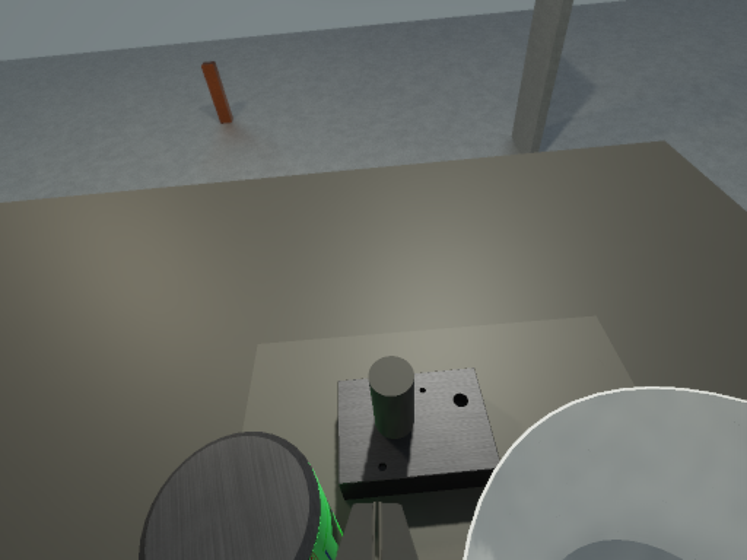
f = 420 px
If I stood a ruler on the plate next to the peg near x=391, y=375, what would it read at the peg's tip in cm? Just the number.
5.5

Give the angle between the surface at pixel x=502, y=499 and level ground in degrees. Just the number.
70

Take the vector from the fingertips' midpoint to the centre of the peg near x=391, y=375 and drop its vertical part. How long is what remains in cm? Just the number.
9.6

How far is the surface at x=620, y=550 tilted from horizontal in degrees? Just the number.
0

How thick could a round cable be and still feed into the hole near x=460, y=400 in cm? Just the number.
1.0

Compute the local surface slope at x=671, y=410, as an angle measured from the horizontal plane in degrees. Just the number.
73

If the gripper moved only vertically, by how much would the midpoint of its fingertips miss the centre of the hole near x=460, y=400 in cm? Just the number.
11.8

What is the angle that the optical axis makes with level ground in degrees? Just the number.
45

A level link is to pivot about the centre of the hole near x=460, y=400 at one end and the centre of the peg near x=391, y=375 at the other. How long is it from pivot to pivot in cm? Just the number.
4.7

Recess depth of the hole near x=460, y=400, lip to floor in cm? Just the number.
1.2

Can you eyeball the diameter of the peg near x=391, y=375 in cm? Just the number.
2.6

